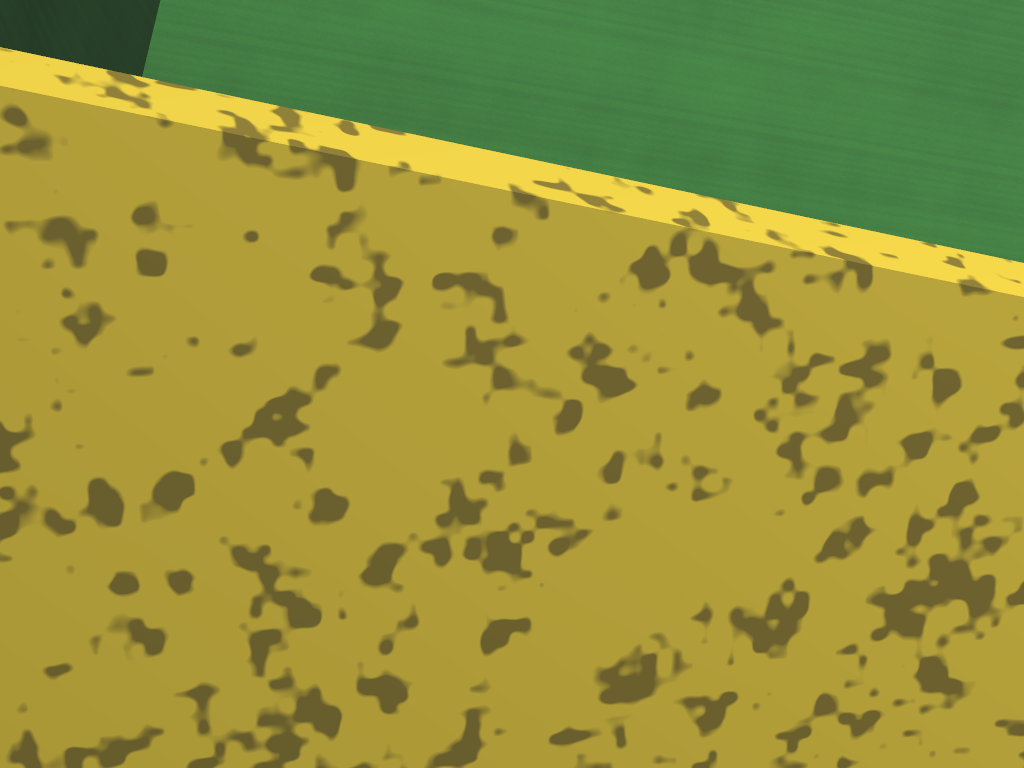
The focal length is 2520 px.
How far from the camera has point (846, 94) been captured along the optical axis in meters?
0.843

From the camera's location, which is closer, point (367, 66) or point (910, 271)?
point (910, 271)

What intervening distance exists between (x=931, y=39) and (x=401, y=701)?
418 millimetres

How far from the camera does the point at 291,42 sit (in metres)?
0.771

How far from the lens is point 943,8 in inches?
33.03

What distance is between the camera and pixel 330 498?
478 mm

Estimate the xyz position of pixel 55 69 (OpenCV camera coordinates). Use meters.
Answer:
(-0.081, -0.056, 0.445)

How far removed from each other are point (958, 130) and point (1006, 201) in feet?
0.122

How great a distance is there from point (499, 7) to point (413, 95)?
3.9cm

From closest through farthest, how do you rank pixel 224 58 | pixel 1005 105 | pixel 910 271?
1. pixel 910 271
2. pixel 224 58
3. pixel 1005 105

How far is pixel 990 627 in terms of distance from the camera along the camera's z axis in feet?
1.708

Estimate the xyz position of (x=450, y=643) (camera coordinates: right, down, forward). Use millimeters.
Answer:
(-12, 51, 498)

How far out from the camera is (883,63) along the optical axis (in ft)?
2.762

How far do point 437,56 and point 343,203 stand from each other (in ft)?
1.130

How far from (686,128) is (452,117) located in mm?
82

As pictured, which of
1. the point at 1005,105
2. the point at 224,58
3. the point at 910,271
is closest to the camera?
the point at 910,271

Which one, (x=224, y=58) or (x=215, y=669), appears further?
(x=224, y=58)

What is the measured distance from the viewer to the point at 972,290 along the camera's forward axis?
48.3cm

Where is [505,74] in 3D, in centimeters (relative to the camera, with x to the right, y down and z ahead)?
(-0.2, -9.8, 79.9)

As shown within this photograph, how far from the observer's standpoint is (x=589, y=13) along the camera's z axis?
798 millimetres

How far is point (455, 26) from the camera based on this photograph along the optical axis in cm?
78.6

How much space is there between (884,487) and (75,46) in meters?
0.429

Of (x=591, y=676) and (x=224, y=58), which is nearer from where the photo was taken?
(x=591, y=676)
